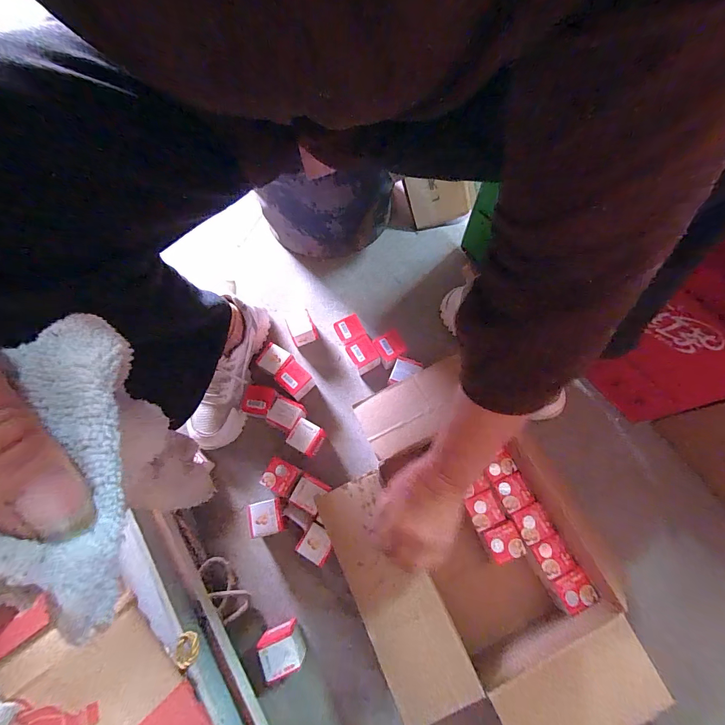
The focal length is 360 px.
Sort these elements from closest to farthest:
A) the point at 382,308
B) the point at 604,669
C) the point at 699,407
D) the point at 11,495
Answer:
the point at 11,495, the point at 604,669, the point at 699,407, the point at 382,308

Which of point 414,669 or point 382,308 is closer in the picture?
point 414,669

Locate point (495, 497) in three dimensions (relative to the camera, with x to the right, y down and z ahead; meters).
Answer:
(0.177, 0.180, 0.485)

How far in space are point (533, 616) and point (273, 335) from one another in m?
0.556

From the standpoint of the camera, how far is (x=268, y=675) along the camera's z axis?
16.98 inches

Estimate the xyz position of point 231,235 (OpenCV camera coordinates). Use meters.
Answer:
(-0.250, -0.243, 0.693)

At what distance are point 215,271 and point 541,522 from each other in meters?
0.667

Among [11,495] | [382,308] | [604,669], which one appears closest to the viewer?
[11,495]

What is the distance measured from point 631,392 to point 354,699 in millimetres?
554

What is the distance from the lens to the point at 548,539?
462 millimetres

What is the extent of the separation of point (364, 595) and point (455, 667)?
117 millimetres

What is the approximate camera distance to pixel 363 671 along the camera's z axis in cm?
47.0

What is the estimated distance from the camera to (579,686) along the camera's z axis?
0.386 metres

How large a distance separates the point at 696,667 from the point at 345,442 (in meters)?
0.520

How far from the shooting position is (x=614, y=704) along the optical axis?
0.378 m

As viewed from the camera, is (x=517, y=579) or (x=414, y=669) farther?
(x=517, y=579)

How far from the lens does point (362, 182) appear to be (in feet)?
1.765

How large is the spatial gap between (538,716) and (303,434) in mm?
404

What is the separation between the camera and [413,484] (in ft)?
1.192

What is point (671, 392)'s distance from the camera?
478mm

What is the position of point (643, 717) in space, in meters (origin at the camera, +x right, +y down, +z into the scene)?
(0.289, 0.365, 0.373)

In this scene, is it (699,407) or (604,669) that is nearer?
(604,669)

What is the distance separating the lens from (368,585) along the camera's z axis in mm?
423
